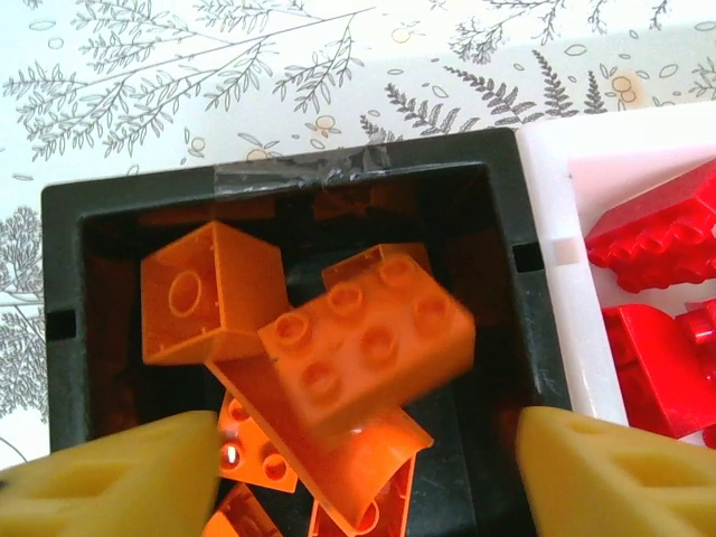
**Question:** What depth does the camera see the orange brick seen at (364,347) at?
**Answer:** 11.3 centimetres

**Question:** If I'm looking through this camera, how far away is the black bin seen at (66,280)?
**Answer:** 10.2 centimetres

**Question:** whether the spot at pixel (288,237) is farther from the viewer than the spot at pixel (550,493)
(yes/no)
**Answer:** yes

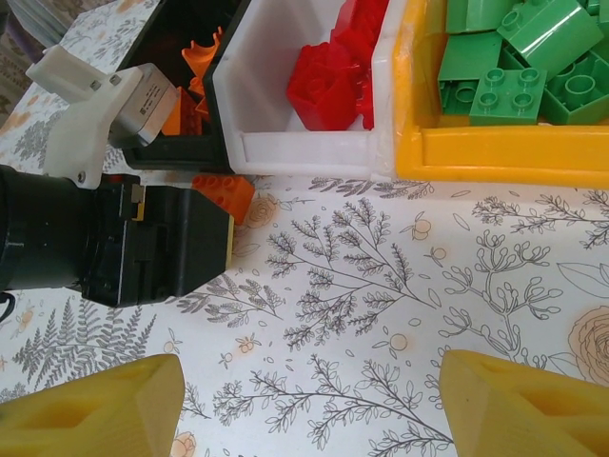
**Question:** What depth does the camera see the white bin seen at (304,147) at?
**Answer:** 23.4 centimetres

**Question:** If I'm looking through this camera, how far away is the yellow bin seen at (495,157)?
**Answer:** 18.4 centimetres

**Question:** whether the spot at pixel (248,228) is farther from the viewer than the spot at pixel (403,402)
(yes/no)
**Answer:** yes

